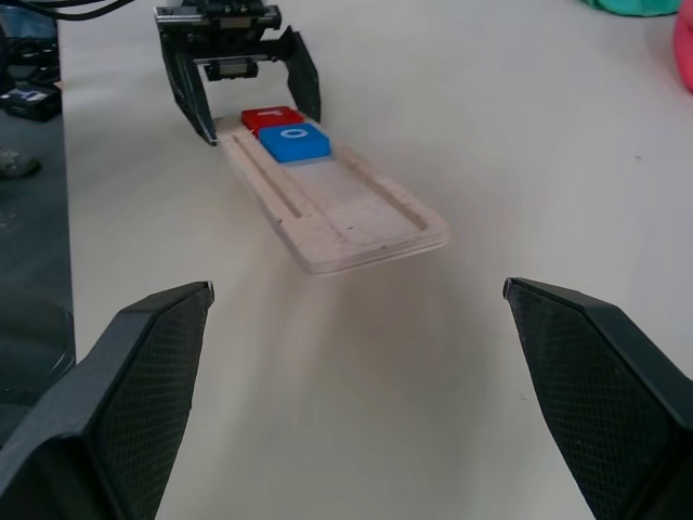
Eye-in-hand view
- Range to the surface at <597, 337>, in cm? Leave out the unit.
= 6.9
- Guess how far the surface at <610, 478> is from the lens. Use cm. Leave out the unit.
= 6.6
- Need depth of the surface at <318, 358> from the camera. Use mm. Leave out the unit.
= 200
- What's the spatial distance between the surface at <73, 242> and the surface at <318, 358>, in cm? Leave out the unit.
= 16.8
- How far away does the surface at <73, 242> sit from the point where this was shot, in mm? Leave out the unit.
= 252
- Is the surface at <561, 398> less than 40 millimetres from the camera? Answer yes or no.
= No
